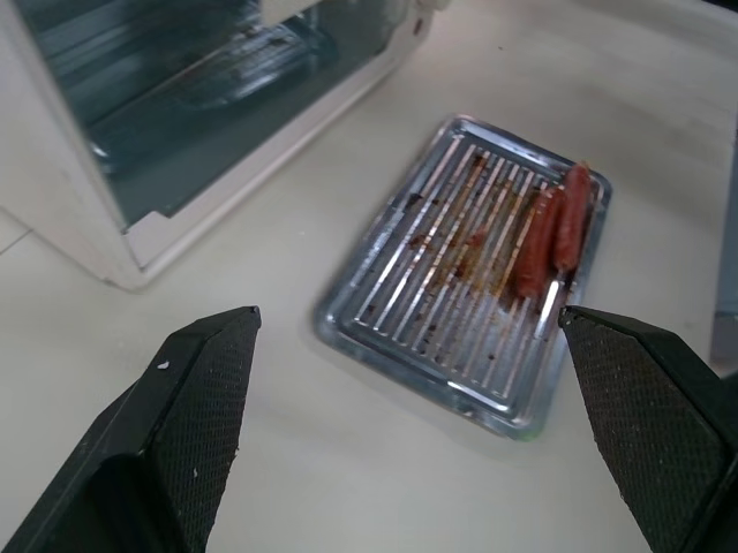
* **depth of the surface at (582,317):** 9 cm
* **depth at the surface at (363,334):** 25 cm
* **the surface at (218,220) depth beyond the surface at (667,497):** 21 cm
